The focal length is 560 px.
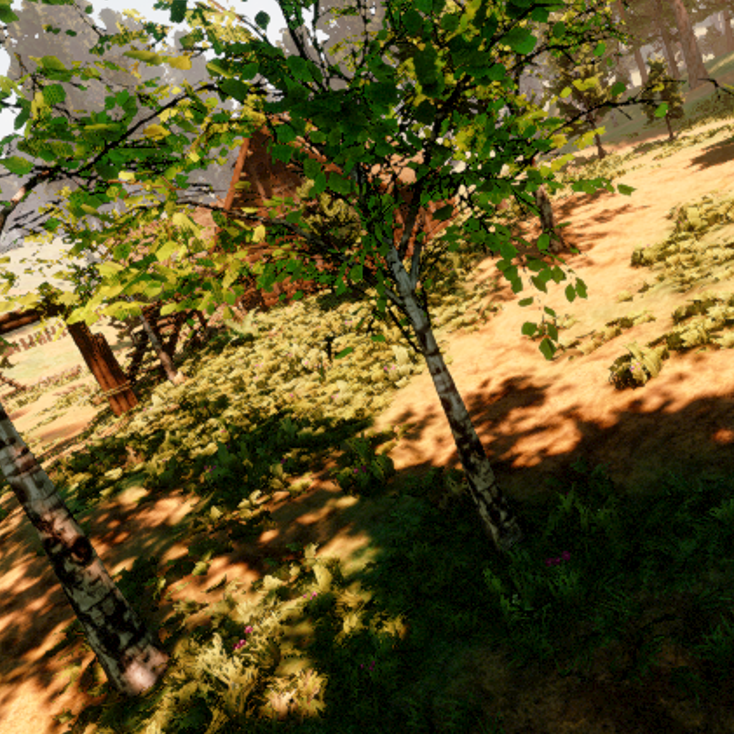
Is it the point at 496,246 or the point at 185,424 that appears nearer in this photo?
the point at 496,246

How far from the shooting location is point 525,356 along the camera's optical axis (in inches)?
339

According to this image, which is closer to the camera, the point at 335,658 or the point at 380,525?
the point at 335,658

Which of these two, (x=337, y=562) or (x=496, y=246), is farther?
(x=337, y=562)

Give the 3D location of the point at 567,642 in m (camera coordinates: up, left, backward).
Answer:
(-1.73, -1.29, -3.61)

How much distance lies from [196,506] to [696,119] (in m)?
30.2

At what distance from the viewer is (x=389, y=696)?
3.79 metres

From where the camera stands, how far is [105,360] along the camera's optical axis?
49.8ft

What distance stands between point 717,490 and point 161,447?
9.38 metres

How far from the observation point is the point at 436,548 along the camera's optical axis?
512 centimetres

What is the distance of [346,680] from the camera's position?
406 centimetres

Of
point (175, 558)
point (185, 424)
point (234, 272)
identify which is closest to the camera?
point (234, 272)

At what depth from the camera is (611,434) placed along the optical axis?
5551mm

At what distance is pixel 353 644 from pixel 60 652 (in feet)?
11.5

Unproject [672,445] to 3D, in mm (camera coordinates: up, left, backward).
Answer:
(-697, -2775, -4874)

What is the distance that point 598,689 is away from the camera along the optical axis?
3.25 meters

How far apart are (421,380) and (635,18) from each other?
148 feet

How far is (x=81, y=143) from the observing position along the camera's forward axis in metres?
5.94

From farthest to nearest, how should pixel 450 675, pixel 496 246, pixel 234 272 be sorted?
1. pixel 450 675
2. pixel 234 272
3. pixel 496 246

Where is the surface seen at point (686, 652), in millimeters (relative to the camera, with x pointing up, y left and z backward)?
(-1627, -1846, -3201)

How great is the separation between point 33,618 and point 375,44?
24.2 feet

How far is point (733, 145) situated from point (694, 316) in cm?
963

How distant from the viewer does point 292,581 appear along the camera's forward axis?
5.67 meters
